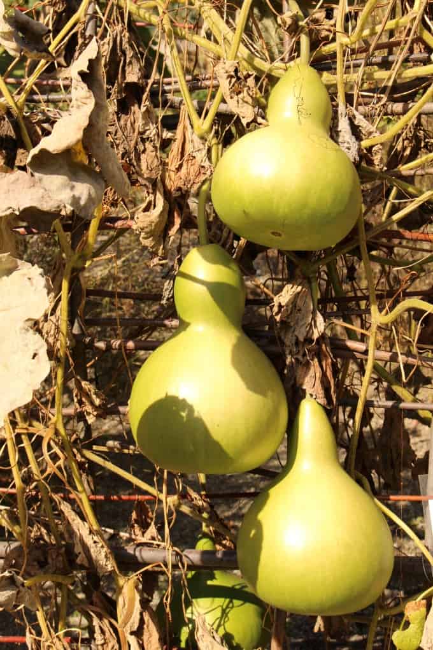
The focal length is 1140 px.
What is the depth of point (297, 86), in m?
1.425
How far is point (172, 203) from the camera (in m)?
1.532
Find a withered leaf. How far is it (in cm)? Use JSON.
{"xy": [76, 132], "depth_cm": 121.7}
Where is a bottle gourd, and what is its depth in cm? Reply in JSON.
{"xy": [209, 380], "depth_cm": 136.0}
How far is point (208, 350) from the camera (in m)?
1.397
